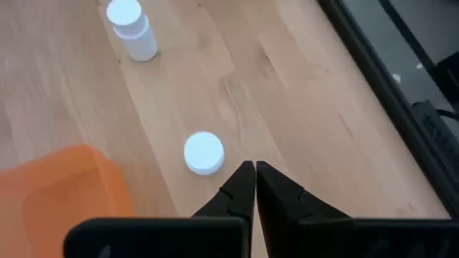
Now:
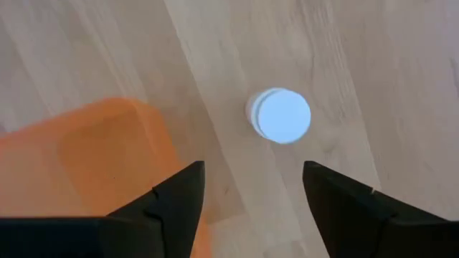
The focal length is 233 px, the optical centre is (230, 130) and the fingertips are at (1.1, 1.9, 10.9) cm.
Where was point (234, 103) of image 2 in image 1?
[179, 157]
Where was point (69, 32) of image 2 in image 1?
[55, 112]
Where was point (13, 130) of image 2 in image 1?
out of view
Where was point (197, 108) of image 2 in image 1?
[151, 164]
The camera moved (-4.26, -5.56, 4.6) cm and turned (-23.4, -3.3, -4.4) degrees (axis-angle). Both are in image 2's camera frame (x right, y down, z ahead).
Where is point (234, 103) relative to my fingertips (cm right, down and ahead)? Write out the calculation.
Same point in image 1: (179, 157)
Lens distortion: small
Corrected for the turn = (179, 157) rotated by (23.4, 3.3, 4.4) degrees = (193, 56)
Shift in y = 56 - 103 = -47 px
Pixels from centre = 56 - 130 = -74 px
Depth = (focal length * move down - pixels from centre * move ahead) / shift = (233 * (-5.56) - (-74) * 4.6) / (-47) = (-1295.48 - (-340.4)) / (-47) = -955.08 / (-47) = 20.3 cm
Right of the camera = (x - centre x) * depth / focal length = (234 - 230) * 20.3 / 233 = 0.3 cm
Down from the camera = (y - centre y) * depth / focal length = (103 - 130) * 20.3 / 233 = -2.4 cm
From the fingertips = (right, down, depth) - fingertips = (0.3, -2.4, 20.3) - (1.1, 1.9, 10.9) = (-0.8, -4.3, 9.4) cm
Would the fingertips close on that exact spot? no
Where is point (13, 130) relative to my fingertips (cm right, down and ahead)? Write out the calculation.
Same point in image 1: out of view, so can't triangulate
Depth by eye ~ 21.0 cm
Right of the camera ~ -19.9 cm
Down from the camera ~ 0.0 cm
From the fingertips = (right, down, depth) - fingertips = (-19.9, 0.0, 21.0) - (1.1, 1.9, 10.9) = (-21.0, -1.9, 10.1) cm
Would the fingertips close on that exact spot? no
